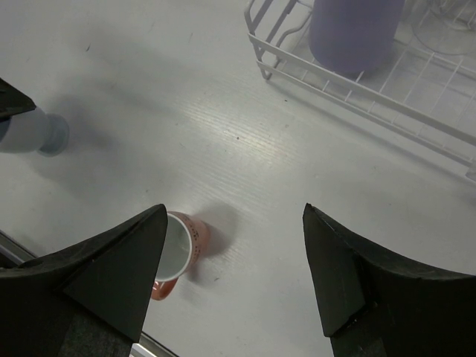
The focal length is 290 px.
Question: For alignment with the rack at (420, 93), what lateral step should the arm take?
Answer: Around 20.7 cm to the right.

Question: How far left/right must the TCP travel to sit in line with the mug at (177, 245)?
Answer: Maybe 7.3 cm to the left.

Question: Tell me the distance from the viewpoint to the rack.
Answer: 33.4 cm or so.

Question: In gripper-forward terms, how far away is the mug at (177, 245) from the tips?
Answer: It's 7.5 cm.

